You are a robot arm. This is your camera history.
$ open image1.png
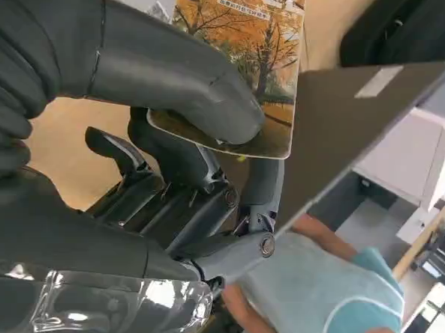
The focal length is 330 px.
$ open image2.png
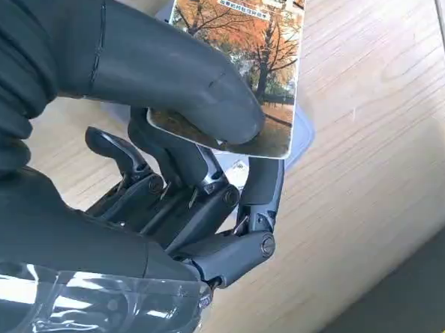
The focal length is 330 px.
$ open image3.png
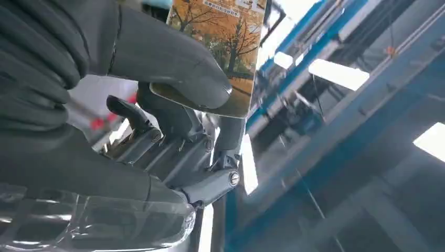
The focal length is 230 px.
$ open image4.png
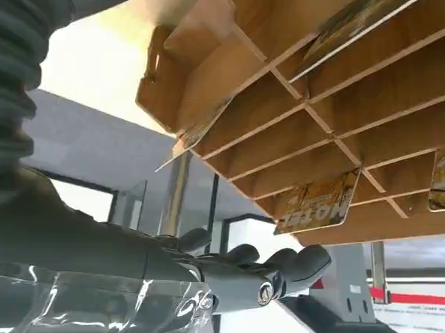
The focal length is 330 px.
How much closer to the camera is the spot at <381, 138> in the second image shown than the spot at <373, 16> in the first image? 26.0cm
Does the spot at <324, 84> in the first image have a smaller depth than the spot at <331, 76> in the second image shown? no
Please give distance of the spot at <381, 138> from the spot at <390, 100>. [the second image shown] about 3.3cm
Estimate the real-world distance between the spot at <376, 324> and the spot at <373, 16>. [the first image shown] about 76.9cm
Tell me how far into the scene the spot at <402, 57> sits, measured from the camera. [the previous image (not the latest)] about 203.4cm
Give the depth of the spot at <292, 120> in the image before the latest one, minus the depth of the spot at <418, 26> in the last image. 217.0cm
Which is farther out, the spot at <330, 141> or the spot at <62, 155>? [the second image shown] the spot at <330, 141>
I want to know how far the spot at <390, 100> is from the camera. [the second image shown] about 26.3cm
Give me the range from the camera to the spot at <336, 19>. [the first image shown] about 51.8cm
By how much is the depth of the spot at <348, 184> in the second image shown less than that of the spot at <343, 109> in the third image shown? 199.1cm
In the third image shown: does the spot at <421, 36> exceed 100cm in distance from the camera yes
